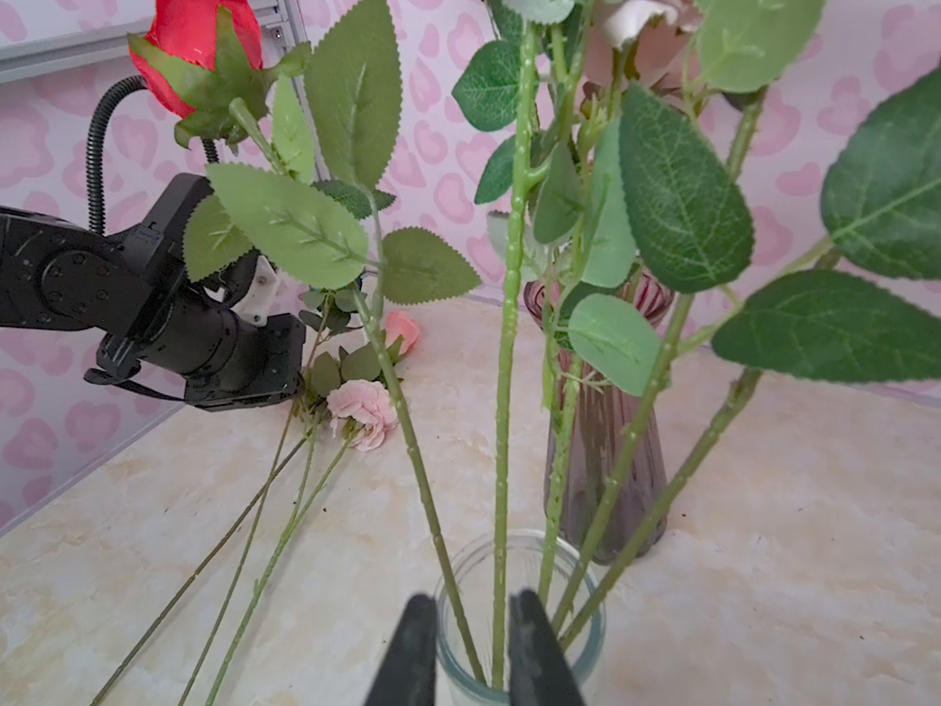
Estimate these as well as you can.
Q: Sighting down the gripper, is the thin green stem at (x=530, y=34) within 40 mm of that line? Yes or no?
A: no
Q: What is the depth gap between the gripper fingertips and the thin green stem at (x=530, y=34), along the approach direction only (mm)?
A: 124 mm.
